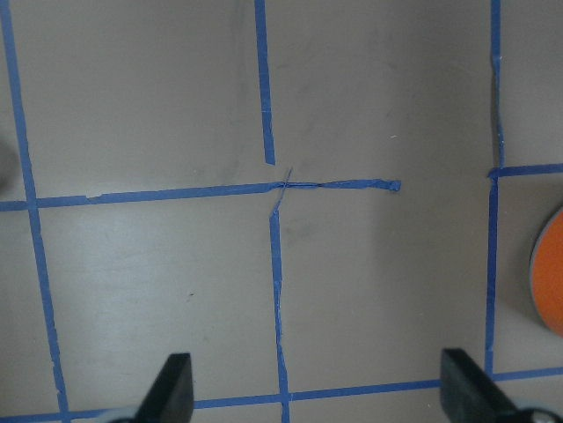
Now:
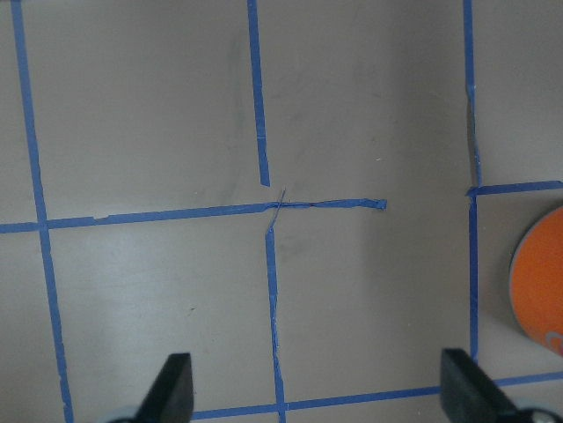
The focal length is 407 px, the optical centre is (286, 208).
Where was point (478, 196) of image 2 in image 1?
[500, 178]
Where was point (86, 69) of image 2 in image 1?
[76, 34]
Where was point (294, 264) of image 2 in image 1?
[300, 249]
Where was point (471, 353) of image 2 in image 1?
[484, 346]
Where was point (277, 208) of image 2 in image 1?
[283, 188]
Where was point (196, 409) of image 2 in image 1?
[196, 398]
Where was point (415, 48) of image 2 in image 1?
[436, 13]
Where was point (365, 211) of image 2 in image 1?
[377, 193]
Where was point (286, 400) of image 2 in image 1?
[290, 390]
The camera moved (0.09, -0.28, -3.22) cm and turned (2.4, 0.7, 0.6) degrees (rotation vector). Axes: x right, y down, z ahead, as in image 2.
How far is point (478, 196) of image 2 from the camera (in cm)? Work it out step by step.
In image 1: (500, 178)
Lens distortion: small
With the camera's turn undone = (500, 178) rotated by (-2.4, -0.7, -0.6) degrees = (493, 193)
Disparity in x = 493 - 478 = 15 px
Pixels from centre = 493 - 286 = 207 px
Depth = (focal length * move right - pixels from centre * move ahead) / disparity = (407 * 0.09 - 207 * (-3.22)) / 15 = (36.63 - (-666.54)) / 15 = 703.17 / 15 = 46.9 cm
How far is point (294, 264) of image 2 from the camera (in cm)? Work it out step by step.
In image 1: (300, 249)
Lens distortion: small
With the camera's turn undone = (300, 249) rotated by (-2.4, -0.7, -0.6) degrees = (296, 266)
Disparity in x = 296 - 294 = 2 px, too small to triangulate
Depth ~ 46.8 cm
